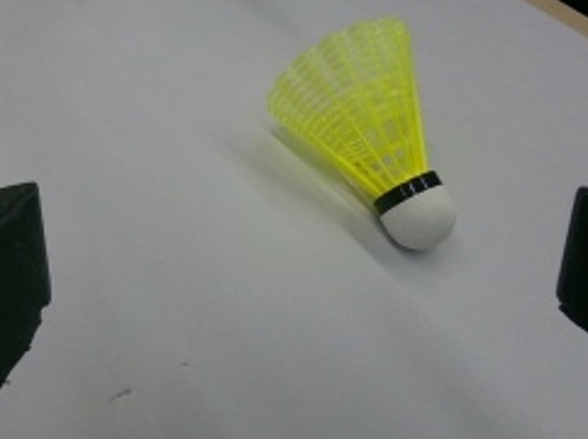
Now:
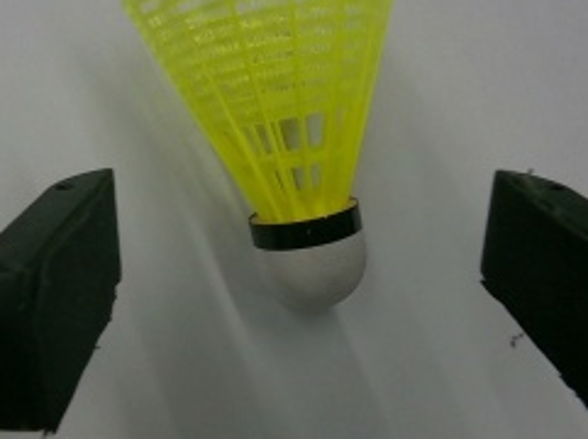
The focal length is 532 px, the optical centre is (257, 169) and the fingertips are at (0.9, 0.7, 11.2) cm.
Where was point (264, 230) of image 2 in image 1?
[384, 196]
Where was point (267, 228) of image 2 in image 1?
[385, 193]
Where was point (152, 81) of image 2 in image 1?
[276, 154]
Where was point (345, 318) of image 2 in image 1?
[446, 266]
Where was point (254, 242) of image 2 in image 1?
[375, 217]
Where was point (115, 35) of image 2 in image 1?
[249, 133]
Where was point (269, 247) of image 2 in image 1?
[387, 208]
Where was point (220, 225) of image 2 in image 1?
[348, 221]
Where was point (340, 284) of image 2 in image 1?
[440, 224]
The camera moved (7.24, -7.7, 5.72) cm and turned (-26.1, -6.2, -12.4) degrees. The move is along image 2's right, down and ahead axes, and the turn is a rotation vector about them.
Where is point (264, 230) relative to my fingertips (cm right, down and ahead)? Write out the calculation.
Same point in image 1: (384, 196)
Lens distortion: small
Without the rotation = (384, 196) rotated by (26.1, 6.2, 12.4) degrees = (478, -22)
Shift in y = -22 − 230 = -252 px
Pixels from centre = -22 − 169 = -191 px
Depth = (focal length × move down − pixels from centre × move ahead) ÷ shift = (532 × (-7.7) − (-191) × 5.72) ÷ (-252) = (-4096.4 − (-1092.52)) ÷ (-252) = -3003.88 ÷ (-252) = 11.9 cm
Right of the camera = (x − centre x) × depth ÷ focal length = (264 − 257) × 11.9 ÷ 532 = 0.2 cm
Down from the camera = (y − centre y) × depth ÷ focal length = (230 − 169) × 11.9 ÷ 532 = 1.4 cm
Offset = (right, down, depth) − fingertips = (0.2, 1.4, 11.9) − (0.9, 0.7, 11.2) = (-0.7, 0.7, 0.7) cm
Would closing now pinch that exact spot? yes
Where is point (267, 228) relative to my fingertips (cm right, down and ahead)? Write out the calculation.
Same point in image 1: (385, 193)
Lens distortion: small
Without the rotation = (385, 193) rotated by (26.1, 6.2, 12.4) degrees = (480, -26)
Shift in y = -26 − 228 = -254 px
Pixels from centre = -26 − 169 = -195 px
Depth = (focal length × move down − pixels from centre × move ahead) ÷ shift = (532 × (-7.7) − (-195) × 5.72) ÷ (-254) = (-4096.4 − (-1115.4)) ÷ (-254) = -2981 ÷ (-254) = 11.7 cm
Right of the camera = (x − centre x) × depth ÷ focal length = (267 − 257) × 11.7 ÷ 532 = 0.2 cm
Down from the camera = (y − centre y) × depth ÷ focal length = (228 − 169) × 11.7 ÷ 532 = 1.3 cm
Offset = (right, down, depth) − fingertips = (0.2, 1.3, 11.7) − (0.9, 0.7, 11.2) = (-0.7, 0.6, 0.5) cm
Would closing now pinch that exact spot? yes
